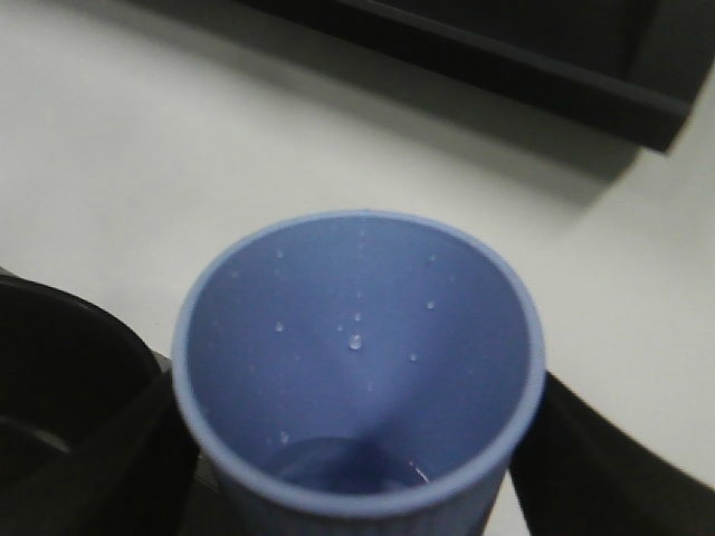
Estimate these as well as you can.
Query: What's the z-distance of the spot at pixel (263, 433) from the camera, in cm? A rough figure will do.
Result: 13
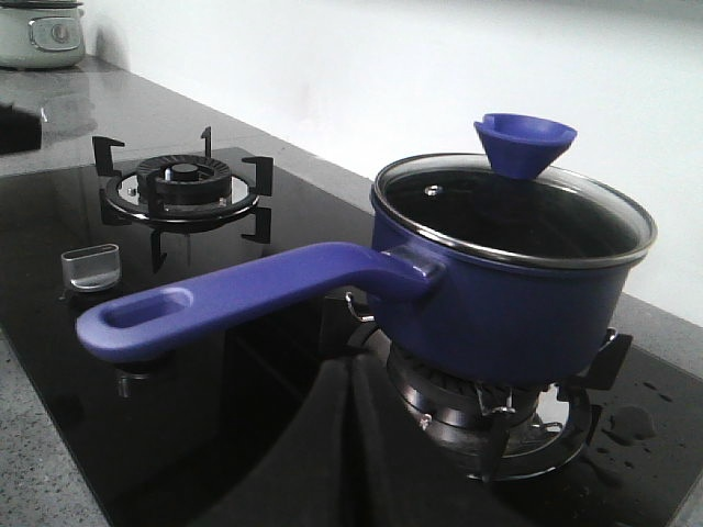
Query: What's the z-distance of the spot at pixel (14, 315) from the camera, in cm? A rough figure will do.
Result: 42
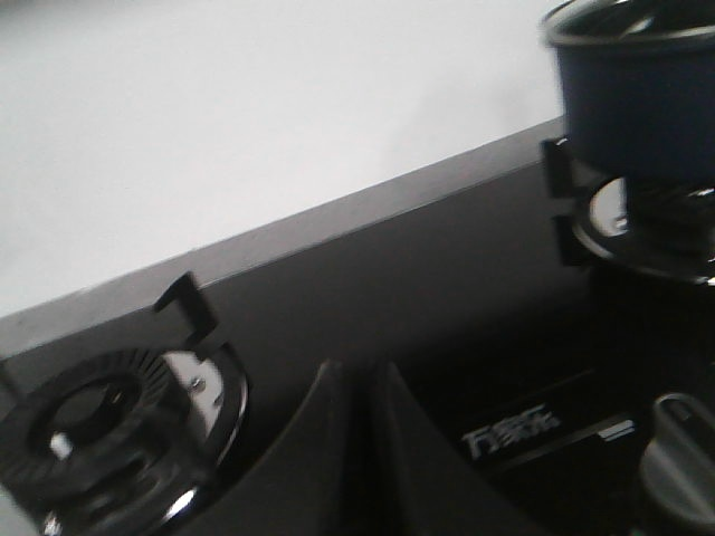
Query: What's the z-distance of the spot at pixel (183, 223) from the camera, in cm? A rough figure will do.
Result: 54
